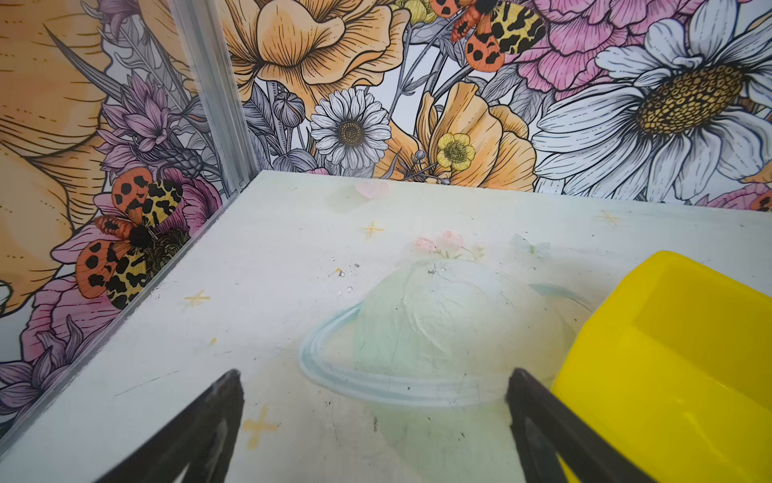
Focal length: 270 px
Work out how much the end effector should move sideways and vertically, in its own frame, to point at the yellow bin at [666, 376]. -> right 22.9 cm; down 10.2 cm
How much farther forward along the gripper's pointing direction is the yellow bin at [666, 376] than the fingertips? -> 7.9 cm
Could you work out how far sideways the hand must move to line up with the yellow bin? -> right 22.9 cm
